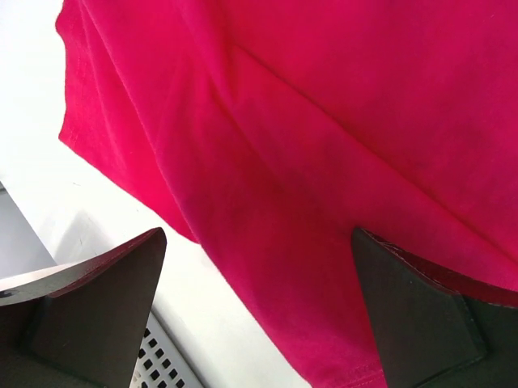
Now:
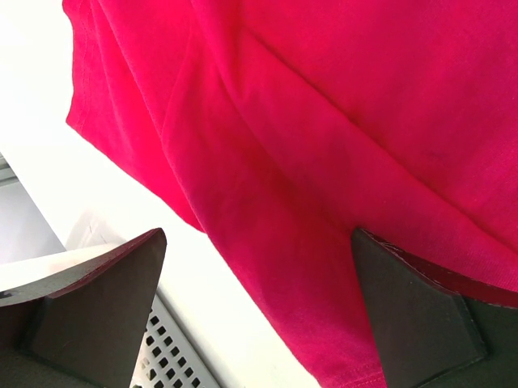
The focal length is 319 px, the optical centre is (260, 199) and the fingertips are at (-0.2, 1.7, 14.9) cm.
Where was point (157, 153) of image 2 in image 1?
[149, 169]
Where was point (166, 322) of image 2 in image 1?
[157, 334]
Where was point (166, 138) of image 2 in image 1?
[159, 151]
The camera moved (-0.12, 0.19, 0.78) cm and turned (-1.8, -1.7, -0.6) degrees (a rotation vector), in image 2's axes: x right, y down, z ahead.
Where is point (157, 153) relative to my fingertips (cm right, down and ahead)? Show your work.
In image 1: (149, 169)
Lens distortion: small
With the camera's turn undone = (149, 169) rotated by (1.8, 1.7, 0.6) degrees = (160, 158)
Shift in y = 158 − 153 = 5 px, too small to triangulate
Depth ≈ 20.7 cm
Right of the camera = (x − centre x) × depth / focal length = (157 − 260) × 20.7 / 319 = -6.7 cm
Down from the camera = (y − centre y) × depth / focal length = (153 − 199) × 20.7 / 319 = -3.0 cm
Offset = (right, down, depth) − fingertips = (-6.7, -3.0, 20.7) − (-0.2, 1.7, 14.9) = (-6.5, -4.7, 5.8) cm
Between the fingers? no
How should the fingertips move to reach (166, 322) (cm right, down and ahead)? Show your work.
In image 1: (157, 334)
Lens distortion: small
With the camera's turn undone = (157, 334) rotated by (1.8, 1.7, 0.6) degrees = (167, 320)
Shift in y = 320 − 322 = -2 px, too small to triangulate
Depth ≈ 28.0 cm
Right of the camera ≈ -8.4 cm
Down from the camera ≈ 10.9 cm
Offset = (right, down, depth) − fingertips = (-8.4, 10.9, 28.0) − (-0.2, 1.7, 14.9) = (-8.2, 9.2, 13.1) cm
Between the fingers? no
